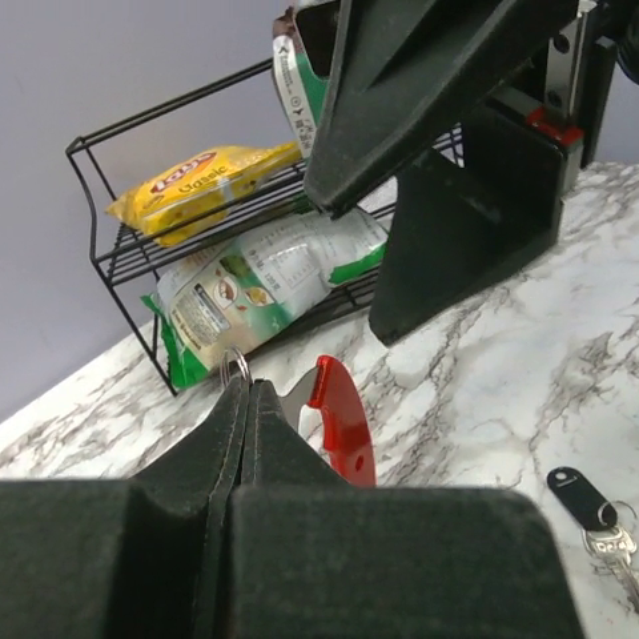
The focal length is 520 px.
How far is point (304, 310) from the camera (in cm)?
53.2
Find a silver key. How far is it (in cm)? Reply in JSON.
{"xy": [613, 545], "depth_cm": 28.8}
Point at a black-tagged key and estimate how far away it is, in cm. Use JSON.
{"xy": [593, 511], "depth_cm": 30.3}
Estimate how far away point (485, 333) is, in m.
0.465
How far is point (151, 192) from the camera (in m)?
0.567
